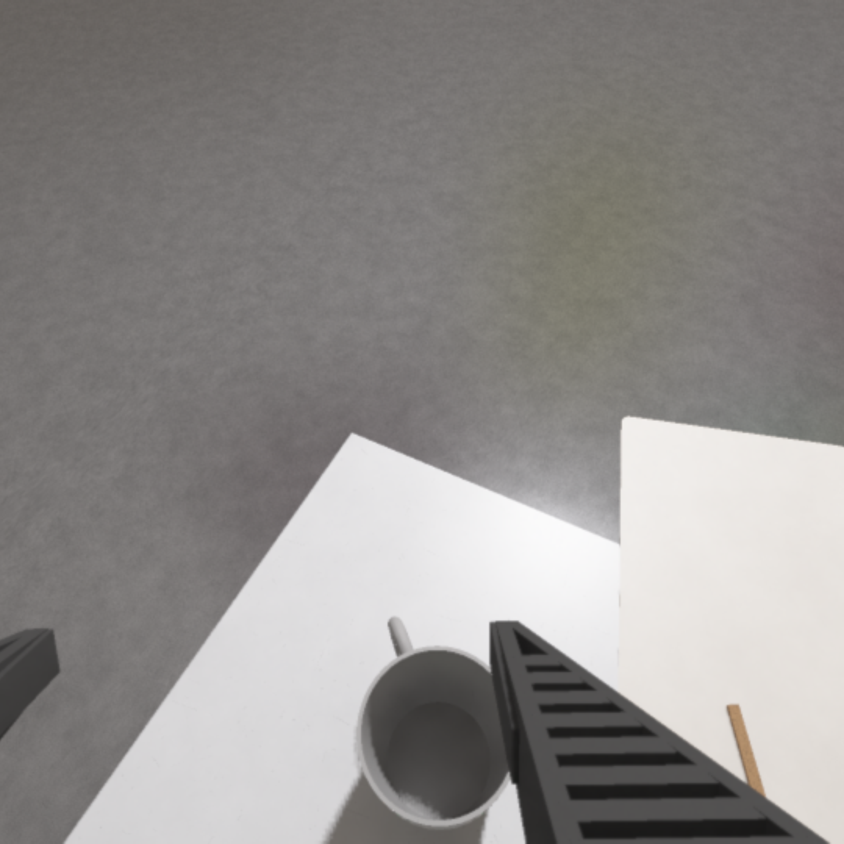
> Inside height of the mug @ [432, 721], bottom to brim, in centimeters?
11.1 cm
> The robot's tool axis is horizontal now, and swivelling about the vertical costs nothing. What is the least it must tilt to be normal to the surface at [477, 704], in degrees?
7°
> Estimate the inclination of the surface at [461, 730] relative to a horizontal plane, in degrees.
0°
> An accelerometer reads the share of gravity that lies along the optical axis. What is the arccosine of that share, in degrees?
37°
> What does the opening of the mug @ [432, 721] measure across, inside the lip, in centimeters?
9.4 cm
